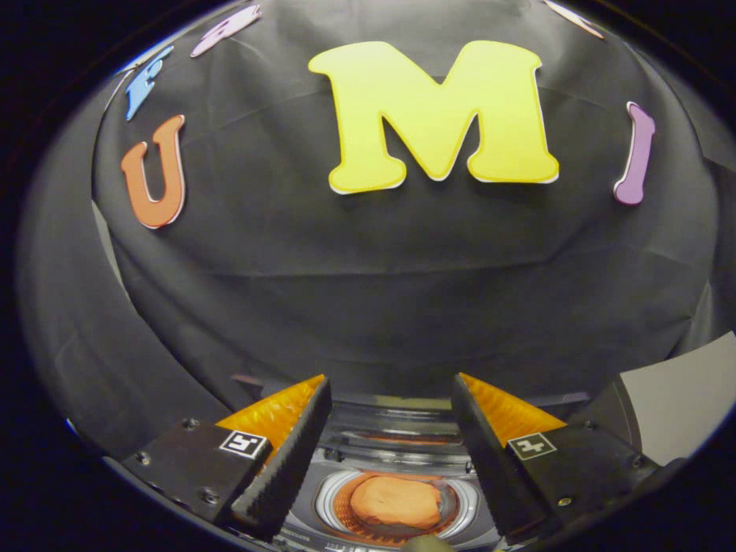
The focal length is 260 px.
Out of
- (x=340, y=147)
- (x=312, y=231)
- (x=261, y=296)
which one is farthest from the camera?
(x=261, y=296)

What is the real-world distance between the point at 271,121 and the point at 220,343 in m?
0.671

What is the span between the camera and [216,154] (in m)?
0.360

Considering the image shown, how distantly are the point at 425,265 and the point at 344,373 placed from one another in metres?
0.379

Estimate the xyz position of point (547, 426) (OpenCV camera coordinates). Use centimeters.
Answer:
(7.3, 7.4, 6.8)

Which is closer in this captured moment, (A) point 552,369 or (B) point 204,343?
(A) point 552,369

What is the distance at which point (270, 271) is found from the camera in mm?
493

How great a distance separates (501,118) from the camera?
26.2 cm

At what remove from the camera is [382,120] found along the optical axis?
301 mm

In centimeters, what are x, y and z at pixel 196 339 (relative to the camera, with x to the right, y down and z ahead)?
(-55.4, 22.1, 64.9)

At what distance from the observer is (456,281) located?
436 millimetres

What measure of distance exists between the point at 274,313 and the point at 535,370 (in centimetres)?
64.2

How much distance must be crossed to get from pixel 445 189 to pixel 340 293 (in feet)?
0.940

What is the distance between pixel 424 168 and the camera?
336 millimetres

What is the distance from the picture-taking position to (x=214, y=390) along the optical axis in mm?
732

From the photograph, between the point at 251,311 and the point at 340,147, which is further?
the point at 251,311

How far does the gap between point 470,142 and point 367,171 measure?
162 mm

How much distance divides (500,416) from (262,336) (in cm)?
61.9

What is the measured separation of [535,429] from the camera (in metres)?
0.069

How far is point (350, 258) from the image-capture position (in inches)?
17.57

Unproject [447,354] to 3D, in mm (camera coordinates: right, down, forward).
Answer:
(171, 197, 516)

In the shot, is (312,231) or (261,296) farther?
(261,296)

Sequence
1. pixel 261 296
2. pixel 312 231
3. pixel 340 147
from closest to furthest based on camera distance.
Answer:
1. pixel 340 147
2. pixel 312 231
3. pixel 261 296
